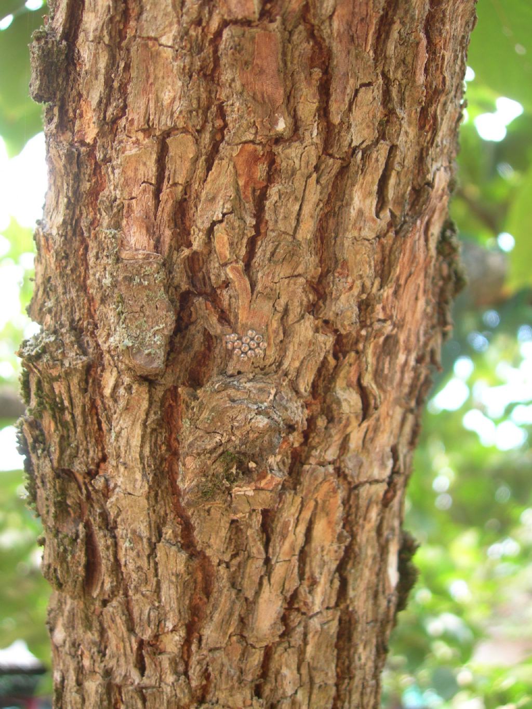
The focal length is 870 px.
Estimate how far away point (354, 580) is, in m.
0.28
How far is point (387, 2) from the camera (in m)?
0.24
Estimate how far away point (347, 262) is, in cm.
25.7
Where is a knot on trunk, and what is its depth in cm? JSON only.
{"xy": [238, 440], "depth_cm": 24.3}
